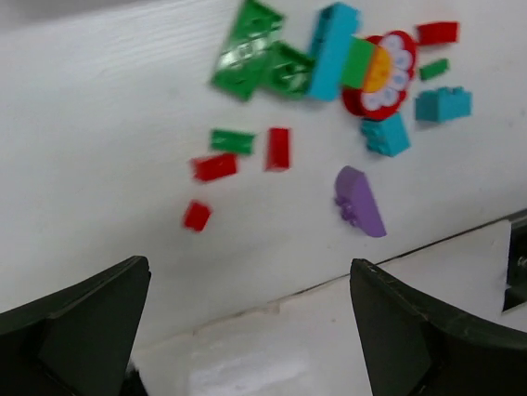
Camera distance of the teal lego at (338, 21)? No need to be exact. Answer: About 25 cm.
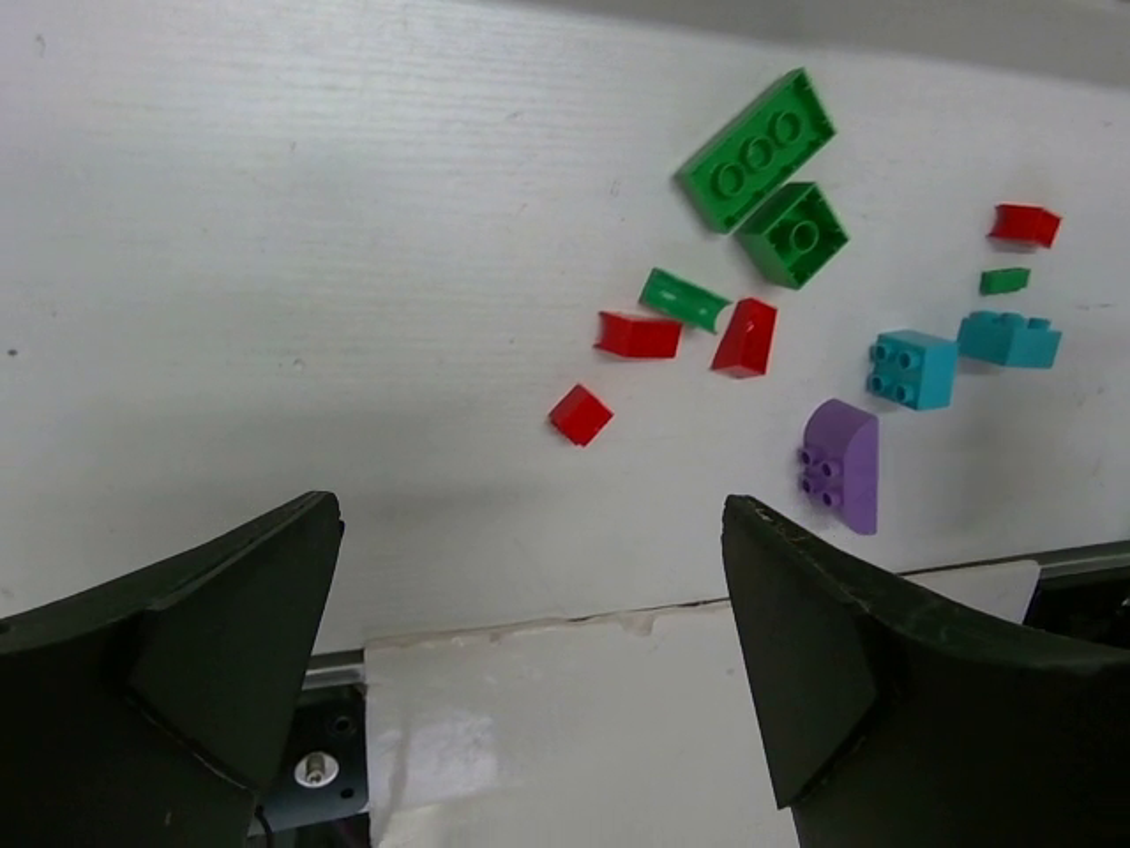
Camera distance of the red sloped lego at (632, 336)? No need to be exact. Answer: About 28 cm.
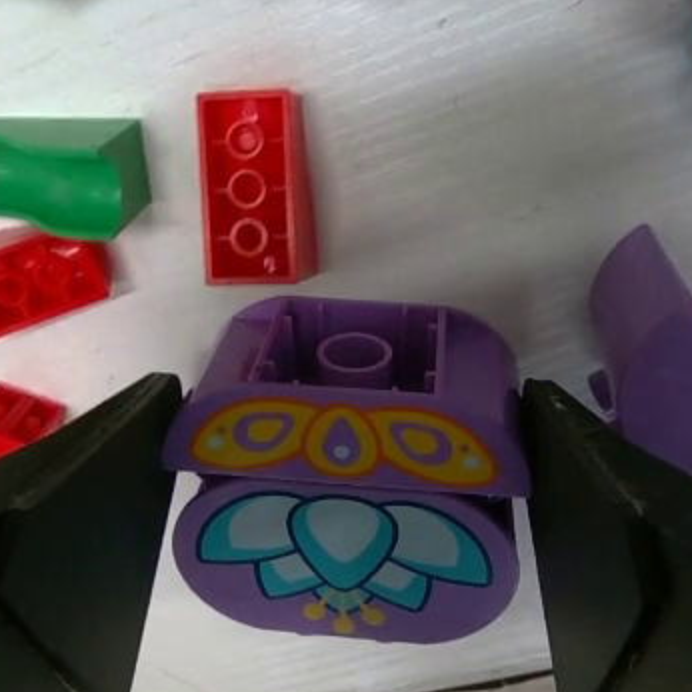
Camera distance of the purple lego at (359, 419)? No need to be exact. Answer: About 12 cm.
